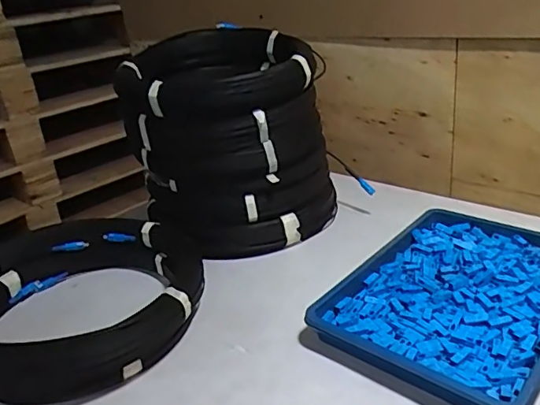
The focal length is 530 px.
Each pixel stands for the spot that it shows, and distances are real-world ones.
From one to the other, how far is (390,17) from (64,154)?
0.917m

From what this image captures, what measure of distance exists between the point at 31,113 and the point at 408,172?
0.903m

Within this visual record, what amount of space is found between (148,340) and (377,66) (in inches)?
26.92

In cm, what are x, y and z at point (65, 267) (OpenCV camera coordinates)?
(-29.2, 9.3, 75.4)

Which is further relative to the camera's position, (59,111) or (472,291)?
(59,111)

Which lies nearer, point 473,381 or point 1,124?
point 473,381

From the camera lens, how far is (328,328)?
1.933 feet

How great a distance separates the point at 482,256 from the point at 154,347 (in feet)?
1.360

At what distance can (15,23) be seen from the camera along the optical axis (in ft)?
4.212

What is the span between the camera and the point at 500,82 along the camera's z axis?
33.97 inches

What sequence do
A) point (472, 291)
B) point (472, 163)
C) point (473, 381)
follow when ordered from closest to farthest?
point (473, 381), point (472, 291), point (472, 163)

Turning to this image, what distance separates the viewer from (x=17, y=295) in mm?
707

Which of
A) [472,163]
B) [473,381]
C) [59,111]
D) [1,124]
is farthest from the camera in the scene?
[59,111]

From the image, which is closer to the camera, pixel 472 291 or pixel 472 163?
pixel 472 291

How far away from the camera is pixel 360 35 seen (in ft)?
3.374

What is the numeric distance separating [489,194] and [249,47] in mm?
504

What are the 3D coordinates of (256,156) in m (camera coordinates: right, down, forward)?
(-0.019, -0.064, 0.735)

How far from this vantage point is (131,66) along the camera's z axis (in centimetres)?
79.9

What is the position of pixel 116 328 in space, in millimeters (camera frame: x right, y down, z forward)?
(-156, 129, 539)

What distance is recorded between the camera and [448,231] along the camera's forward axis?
72.6 centimetres

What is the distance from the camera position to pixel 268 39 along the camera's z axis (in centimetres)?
87.5

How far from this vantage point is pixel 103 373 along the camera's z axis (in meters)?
0.540

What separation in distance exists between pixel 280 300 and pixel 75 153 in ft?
3.297
